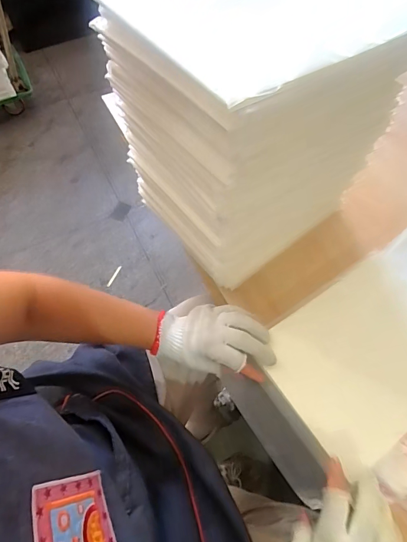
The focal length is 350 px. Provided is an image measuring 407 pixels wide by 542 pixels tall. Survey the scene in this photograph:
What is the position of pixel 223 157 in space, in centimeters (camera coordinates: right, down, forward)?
(1.5, -9.1, 27.6)

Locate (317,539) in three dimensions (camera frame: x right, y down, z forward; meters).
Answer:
(0.107, 0.252, 0.358)

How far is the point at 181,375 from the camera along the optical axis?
23.24 inches

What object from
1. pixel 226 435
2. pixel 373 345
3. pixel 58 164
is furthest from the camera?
pixel 58 164

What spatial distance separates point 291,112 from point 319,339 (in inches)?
13.15

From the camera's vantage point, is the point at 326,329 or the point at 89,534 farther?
the point at 326,329

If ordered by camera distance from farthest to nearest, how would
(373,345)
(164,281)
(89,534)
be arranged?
(164,281), (373,345), (89,534)

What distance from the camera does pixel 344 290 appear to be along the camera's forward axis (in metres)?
0.526

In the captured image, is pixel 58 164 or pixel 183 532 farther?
pixel 58 164

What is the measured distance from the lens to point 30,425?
26.0 centimetres

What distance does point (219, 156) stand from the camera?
27.8cm

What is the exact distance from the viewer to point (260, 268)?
540 millimetres

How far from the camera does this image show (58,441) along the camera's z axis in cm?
28.0

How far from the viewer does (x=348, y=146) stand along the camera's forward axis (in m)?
0.391

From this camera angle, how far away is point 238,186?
0.307 metres

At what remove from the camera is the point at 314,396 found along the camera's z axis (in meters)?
0.466

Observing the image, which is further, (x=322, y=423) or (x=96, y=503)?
(x=322, y=423)

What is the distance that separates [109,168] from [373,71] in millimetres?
1630

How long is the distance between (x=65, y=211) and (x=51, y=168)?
1.036 ft

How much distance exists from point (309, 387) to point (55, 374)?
0.345 meters

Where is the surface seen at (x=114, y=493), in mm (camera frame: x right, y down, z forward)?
(-91, 224, 375)

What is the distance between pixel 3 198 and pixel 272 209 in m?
1.712

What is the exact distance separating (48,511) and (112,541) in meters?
0.069
